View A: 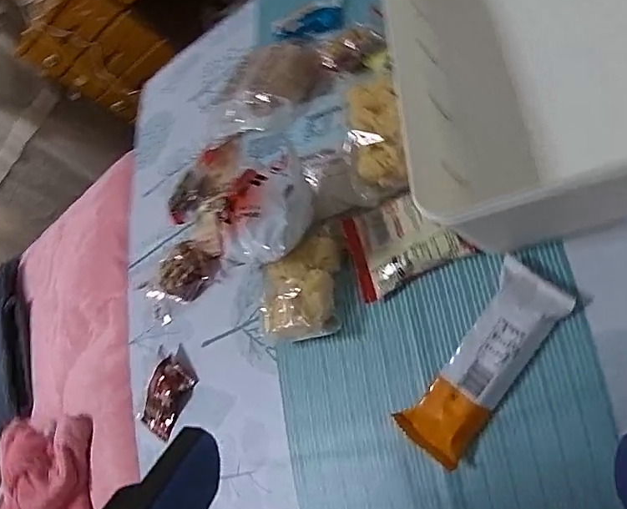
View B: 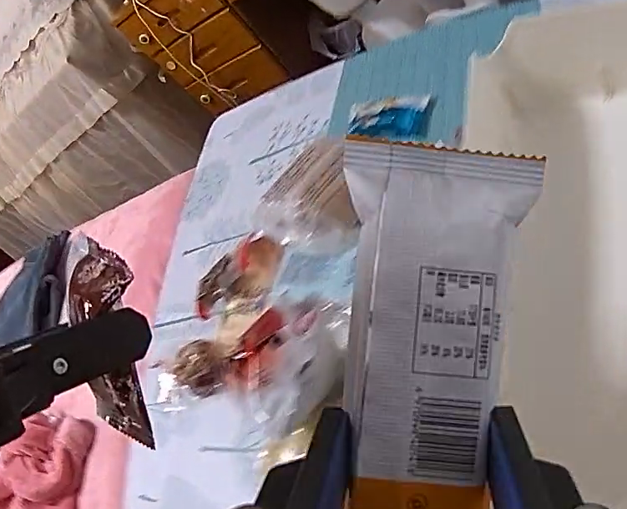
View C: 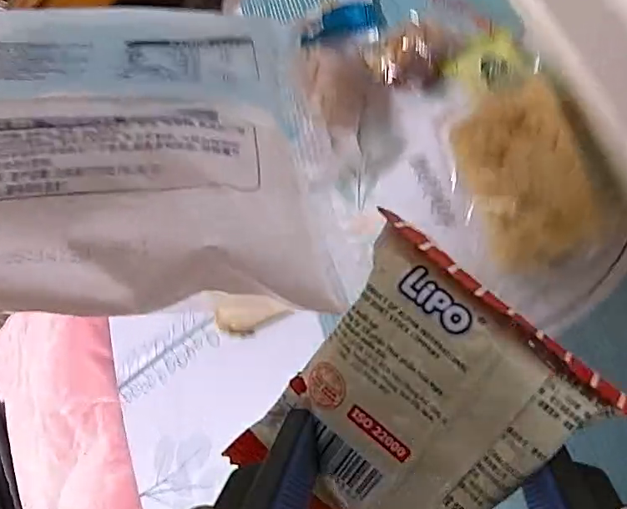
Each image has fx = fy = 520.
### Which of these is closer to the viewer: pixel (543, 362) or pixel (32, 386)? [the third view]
Pixel (543, 362).

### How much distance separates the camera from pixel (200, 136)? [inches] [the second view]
65.3 inches.

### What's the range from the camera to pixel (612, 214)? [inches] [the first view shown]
10.1 inches.

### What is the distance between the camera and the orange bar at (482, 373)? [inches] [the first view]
11.0 inches.

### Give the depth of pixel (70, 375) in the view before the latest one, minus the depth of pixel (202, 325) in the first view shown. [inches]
-12.5 inches.

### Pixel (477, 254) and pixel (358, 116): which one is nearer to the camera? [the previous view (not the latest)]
Pixel (477, 254).

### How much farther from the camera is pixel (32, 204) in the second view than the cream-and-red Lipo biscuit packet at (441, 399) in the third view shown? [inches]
72.3 inches.

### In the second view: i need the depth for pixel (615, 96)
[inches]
13.0 inches.

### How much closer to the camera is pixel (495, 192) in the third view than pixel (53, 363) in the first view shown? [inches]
27.6 inches.

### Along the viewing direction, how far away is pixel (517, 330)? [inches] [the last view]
3.7 inches.

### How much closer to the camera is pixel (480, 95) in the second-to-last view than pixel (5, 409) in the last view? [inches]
18.7 inches.

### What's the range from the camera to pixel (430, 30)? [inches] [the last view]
11.2 inches.

